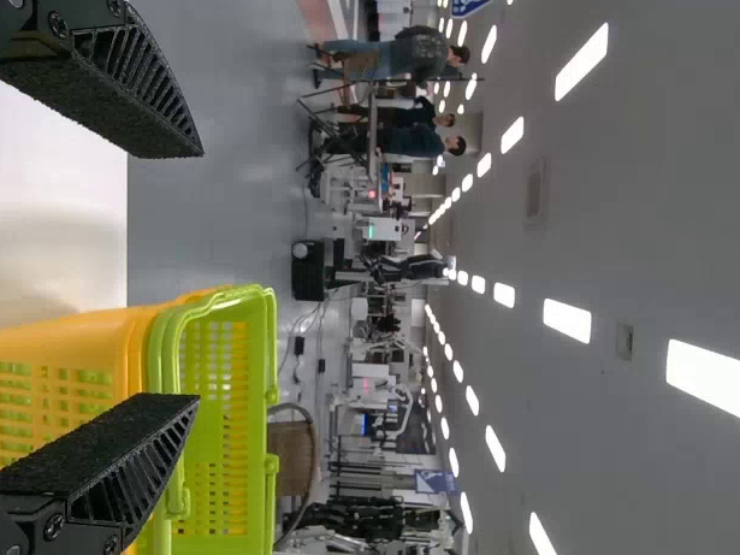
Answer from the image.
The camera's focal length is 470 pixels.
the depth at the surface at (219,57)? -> Approximately 2.83 m
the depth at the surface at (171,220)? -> Approximately 2.27 m
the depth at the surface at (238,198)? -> Approximately 3.17 m
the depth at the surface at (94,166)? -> Approximately 0.57 m
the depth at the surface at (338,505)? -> Approximately 4.53 m
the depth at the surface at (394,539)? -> Approximately 4.03 m
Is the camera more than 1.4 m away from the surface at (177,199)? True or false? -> True
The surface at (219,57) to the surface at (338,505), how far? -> Approximately 3.96 m
